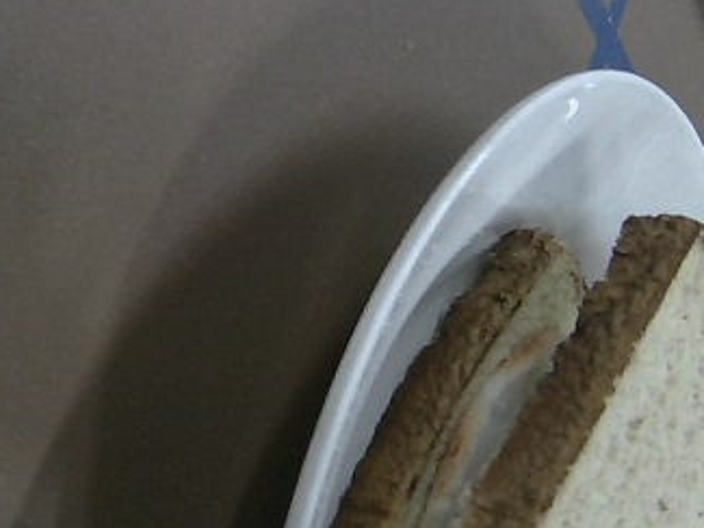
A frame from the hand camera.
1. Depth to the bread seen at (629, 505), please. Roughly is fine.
221 millimeters
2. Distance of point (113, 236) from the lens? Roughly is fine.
157 millimeters
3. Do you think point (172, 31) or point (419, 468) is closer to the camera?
point (172, 31)
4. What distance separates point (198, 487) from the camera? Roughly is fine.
184 millimeters
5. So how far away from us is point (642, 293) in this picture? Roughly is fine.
216 millimeters
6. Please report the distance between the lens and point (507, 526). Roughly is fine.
196 millimeters
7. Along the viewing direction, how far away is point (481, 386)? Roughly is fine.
222 millimeters
